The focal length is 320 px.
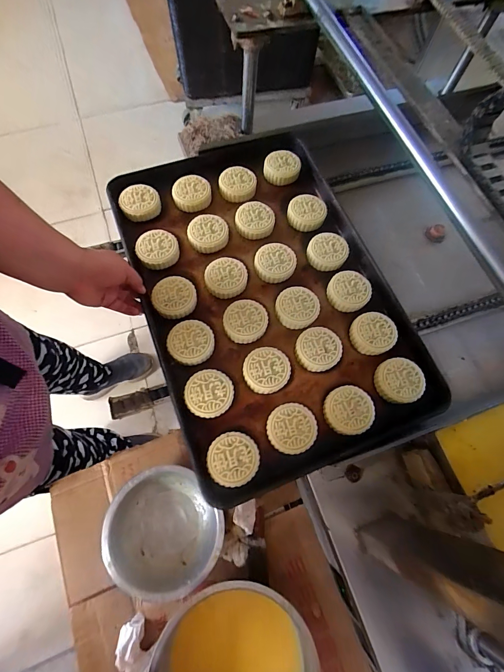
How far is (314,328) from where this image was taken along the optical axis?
51.8cm

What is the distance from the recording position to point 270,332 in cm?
54.4

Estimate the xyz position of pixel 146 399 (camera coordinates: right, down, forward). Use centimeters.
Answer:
(-16.1, 9.7, 48.6)

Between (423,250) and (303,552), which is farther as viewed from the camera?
(423,250)

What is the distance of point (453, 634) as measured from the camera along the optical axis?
0.434 meters

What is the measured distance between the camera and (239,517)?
1.679ft

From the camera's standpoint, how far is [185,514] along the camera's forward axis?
0.560 meters

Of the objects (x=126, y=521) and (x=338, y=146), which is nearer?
(x=126, y=521)

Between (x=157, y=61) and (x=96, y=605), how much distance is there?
95.72 inches

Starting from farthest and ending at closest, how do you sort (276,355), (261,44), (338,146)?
1. (338,146)
2. (261,44)
3. (276,355)

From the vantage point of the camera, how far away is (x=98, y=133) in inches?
64.39

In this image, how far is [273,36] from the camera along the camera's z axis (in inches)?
20.70

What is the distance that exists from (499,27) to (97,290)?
139.2 cm

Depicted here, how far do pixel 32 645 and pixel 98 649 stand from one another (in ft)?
2.277

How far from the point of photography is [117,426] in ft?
3.636

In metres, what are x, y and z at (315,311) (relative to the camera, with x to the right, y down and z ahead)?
(0.105, -0.041, 0.529)

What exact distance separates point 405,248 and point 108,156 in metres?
1.534

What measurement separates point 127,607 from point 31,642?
73.3 centimetres

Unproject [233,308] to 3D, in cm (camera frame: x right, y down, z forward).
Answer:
(-3.0, -4.6, 51.9)

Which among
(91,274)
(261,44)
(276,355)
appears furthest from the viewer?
(261,44)

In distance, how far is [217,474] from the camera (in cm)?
43.2

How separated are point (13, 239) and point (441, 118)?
597mm

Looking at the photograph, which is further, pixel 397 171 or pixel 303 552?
pixel 397 171
